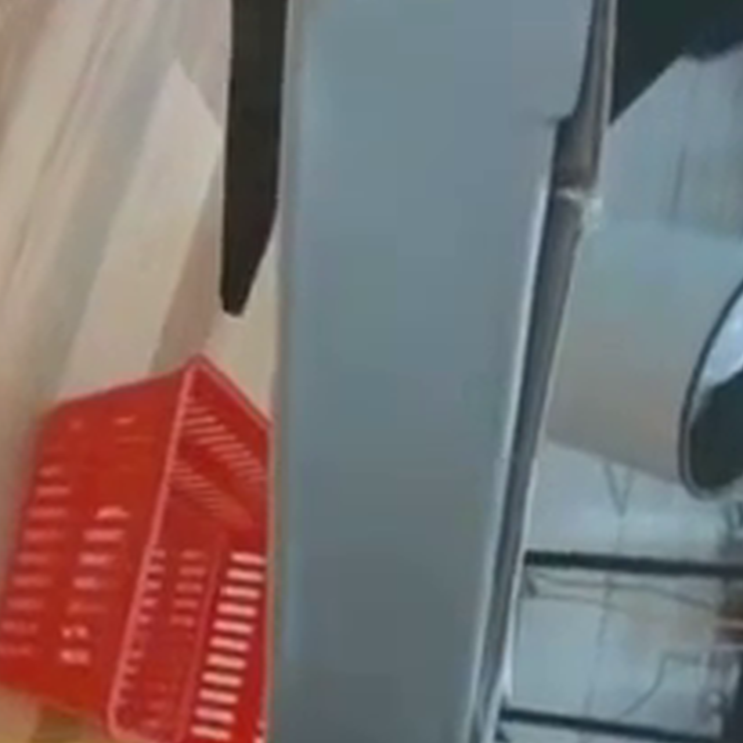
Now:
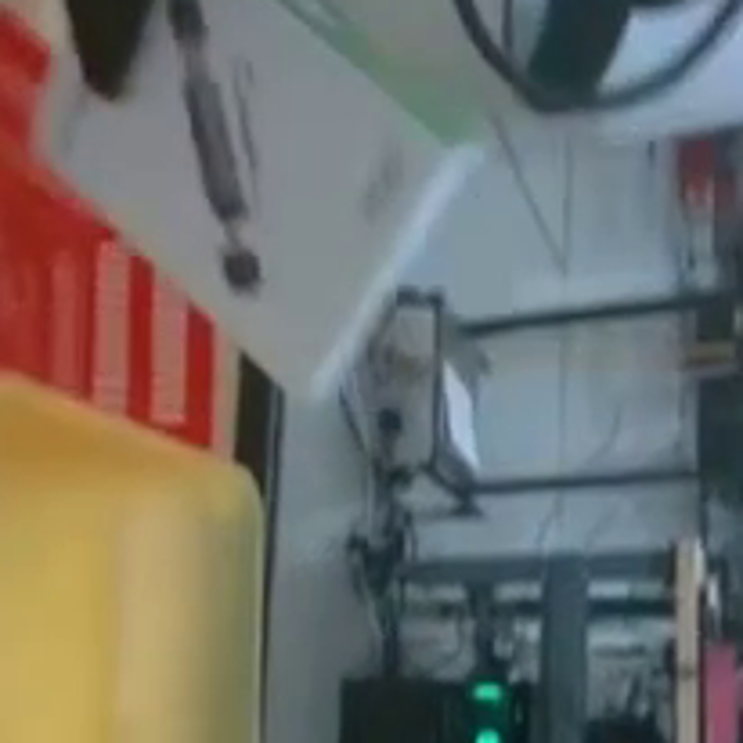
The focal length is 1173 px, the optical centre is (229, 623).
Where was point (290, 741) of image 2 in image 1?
out of view
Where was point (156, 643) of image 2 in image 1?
out of view
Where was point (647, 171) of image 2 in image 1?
hidden
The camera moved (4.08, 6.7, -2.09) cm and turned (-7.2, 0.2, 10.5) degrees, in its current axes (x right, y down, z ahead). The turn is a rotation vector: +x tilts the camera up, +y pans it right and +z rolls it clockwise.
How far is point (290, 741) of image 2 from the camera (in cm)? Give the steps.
Match in image 1: out of view, so can't triangulate
Depth: about 273.3 cm
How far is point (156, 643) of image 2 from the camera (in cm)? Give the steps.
Match in image 1: out of view, so can't triangulate
Depth: about 49.8 cm
